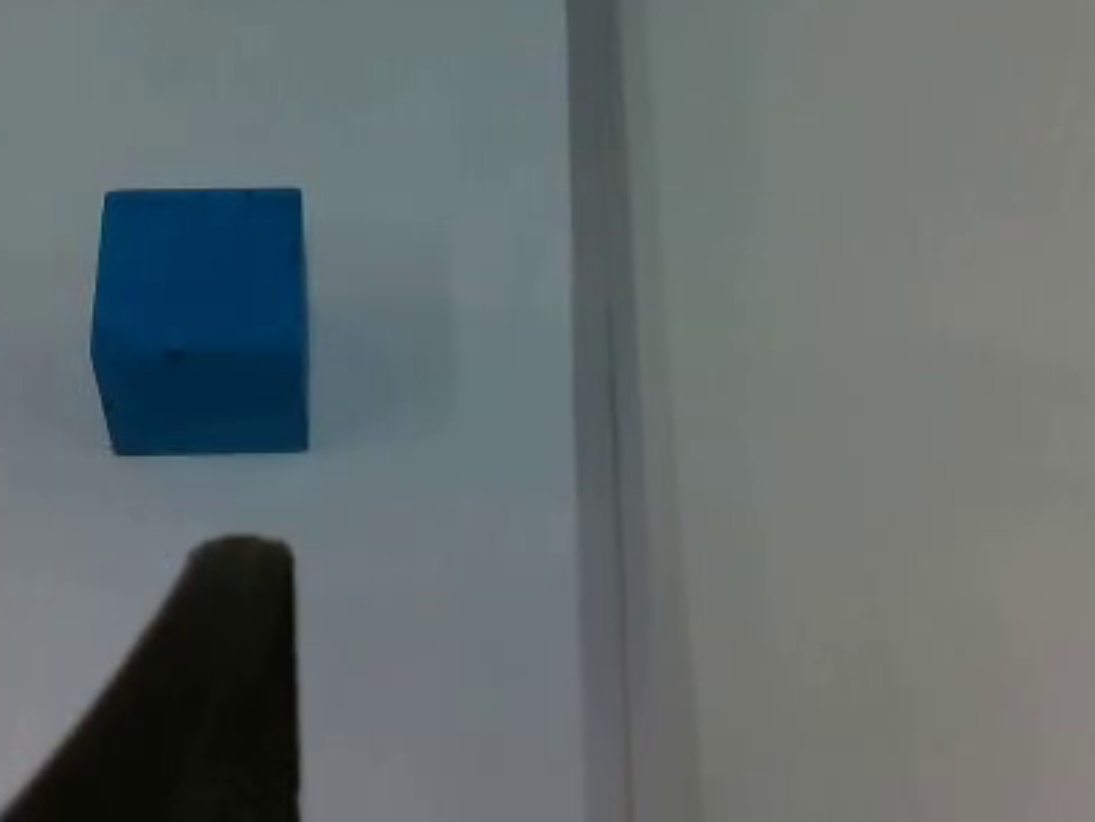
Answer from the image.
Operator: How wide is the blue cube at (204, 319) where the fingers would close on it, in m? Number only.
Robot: 0.049
